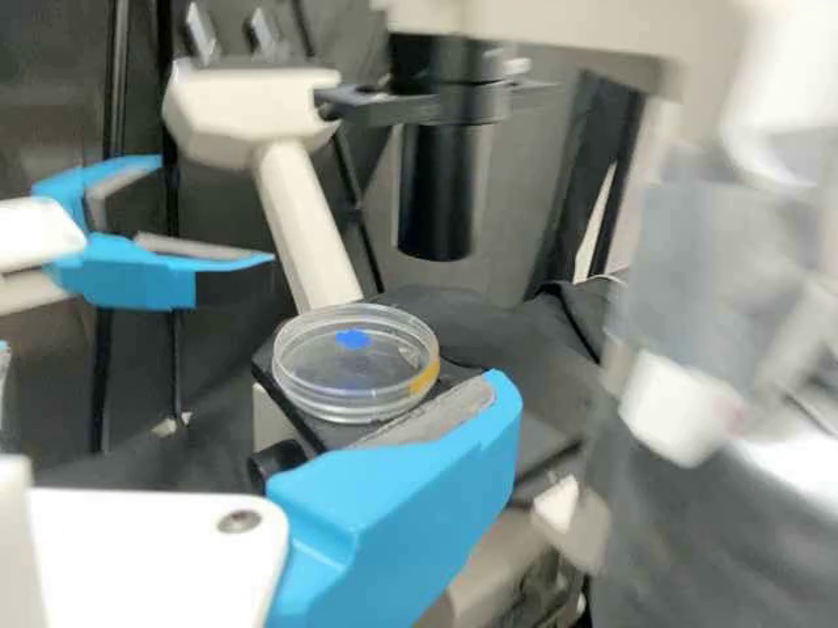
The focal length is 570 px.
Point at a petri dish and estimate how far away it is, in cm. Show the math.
Location: (356, 363)
Edges: (273, 363), (439, 363)
Size in the image = 439 − 273 = 166 px
Actual size ≈ 8.8 cm
Distance = focal length × actual size / size in the image = 570 × 8.8 / 166 = 30.2 cm
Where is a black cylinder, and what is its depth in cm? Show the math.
Location: (447, 157)
Edges: (441, 261), (448, 126)
Size in the image = √((448 − 441)² + (261 − 126)²) = 135 px
Actual size ≈ 6.4 cm
Distance = focal length × actual size / size in the image = 570 × 6.4 / 135 = 27.0 cm
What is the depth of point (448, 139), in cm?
26.3
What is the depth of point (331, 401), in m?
0.280
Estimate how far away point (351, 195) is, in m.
0.708
